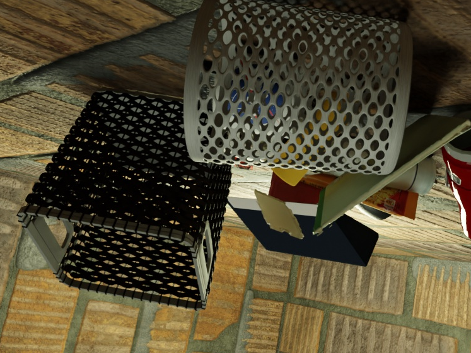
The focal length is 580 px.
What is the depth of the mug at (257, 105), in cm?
67.2
